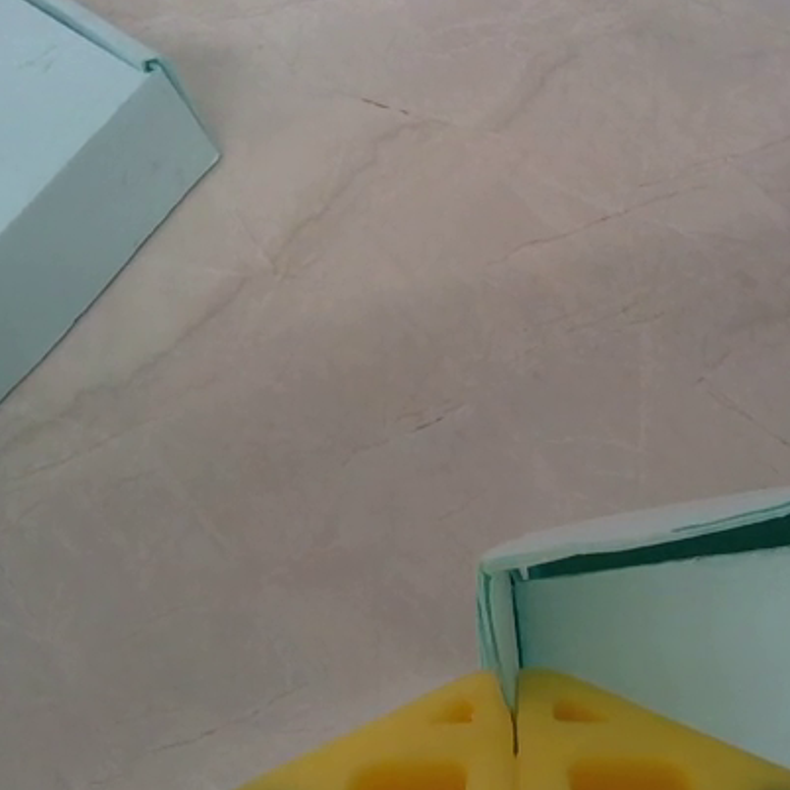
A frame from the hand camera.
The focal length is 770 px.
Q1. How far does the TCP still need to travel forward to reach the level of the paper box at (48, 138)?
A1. 6.2 in

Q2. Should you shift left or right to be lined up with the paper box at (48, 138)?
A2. left

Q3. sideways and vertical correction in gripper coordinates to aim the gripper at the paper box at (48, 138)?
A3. left: 5.1 in; up: 2.0 in

